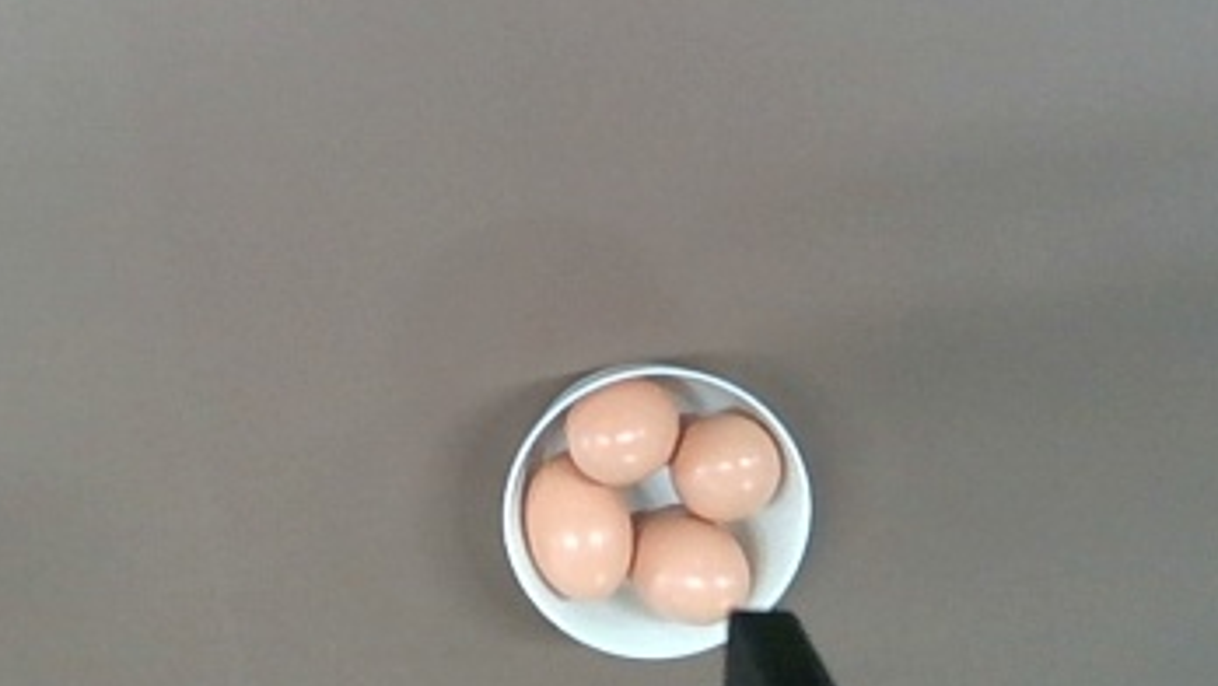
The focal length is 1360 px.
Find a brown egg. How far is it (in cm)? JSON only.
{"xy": [687, 575], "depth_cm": 51.5}
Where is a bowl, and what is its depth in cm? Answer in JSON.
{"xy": [617, 628], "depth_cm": 52.9}
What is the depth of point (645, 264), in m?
0.550
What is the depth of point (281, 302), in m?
0.554
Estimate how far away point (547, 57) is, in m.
0.538
